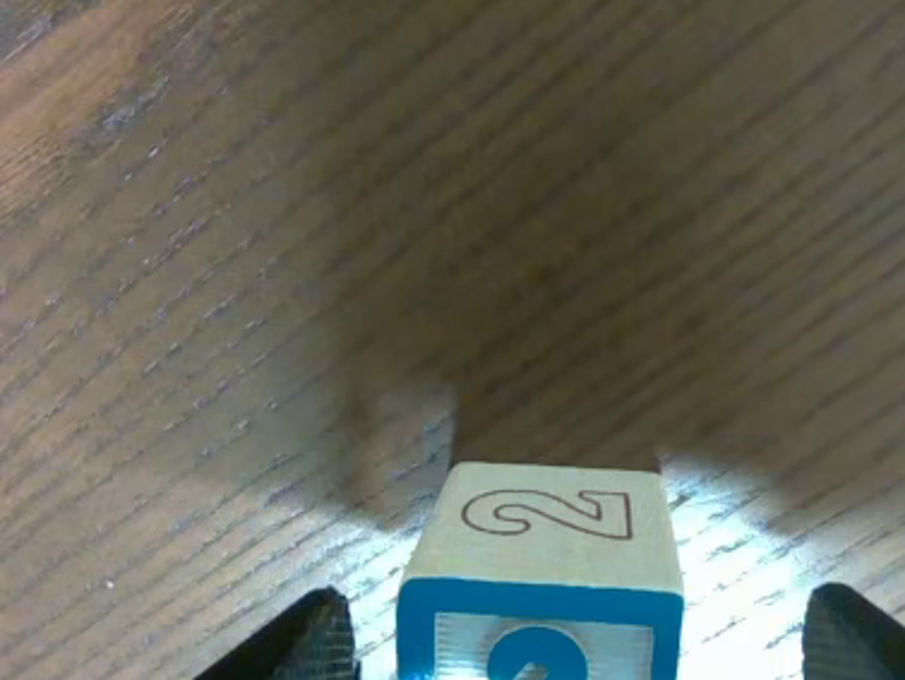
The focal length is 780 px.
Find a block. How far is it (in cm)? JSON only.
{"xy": [541, 589], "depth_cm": 7.7}
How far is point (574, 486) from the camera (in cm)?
9.9
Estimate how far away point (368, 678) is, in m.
0.118
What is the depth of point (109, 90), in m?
0.097
